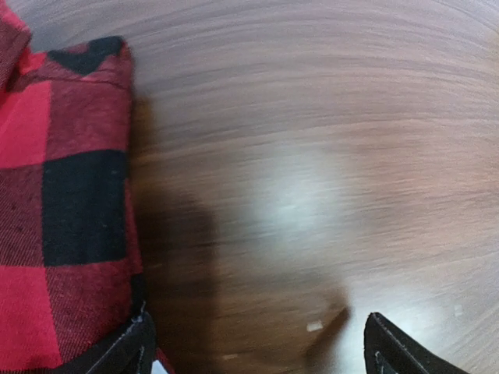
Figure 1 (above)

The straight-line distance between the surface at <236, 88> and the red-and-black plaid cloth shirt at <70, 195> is 0.08m.
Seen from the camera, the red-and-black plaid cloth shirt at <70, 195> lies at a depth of 0.08m.
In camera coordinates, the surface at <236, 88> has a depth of 0.11m.
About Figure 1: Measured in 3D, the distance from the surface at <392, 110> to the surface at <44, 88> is 0.16m.
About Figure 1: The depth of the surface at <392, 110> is 0.11m.
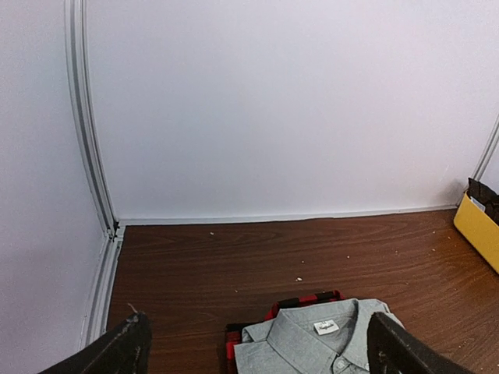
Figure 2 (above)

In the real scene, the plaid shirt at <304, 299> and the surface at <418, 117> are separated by 0.54m, point to point.
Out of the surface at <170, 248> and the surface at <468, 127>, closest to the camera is the surface at <170, 248>.
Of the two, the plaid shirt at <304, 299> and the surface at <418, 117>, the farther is the surface at <418, 117>.
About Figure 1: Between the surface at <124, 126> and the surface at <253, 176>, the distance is 0.06m.
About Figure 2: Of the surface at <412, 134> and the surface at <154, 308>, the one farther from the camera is the surface at <412, 134>.
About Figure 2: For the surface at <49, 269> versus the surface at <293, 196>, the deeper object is the surface at <293, 196>.
